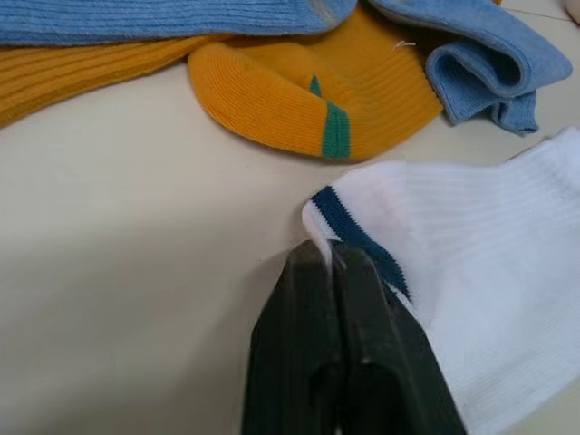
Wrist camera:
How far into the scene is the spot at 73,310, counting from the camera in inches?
Approximately 3.1 inches

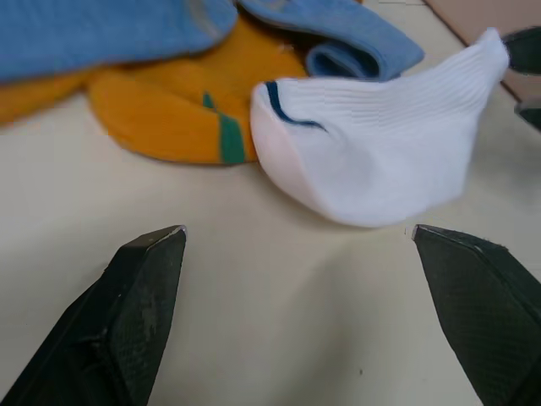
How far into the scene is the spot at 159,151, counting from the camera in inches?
Approximately 4.7 inches

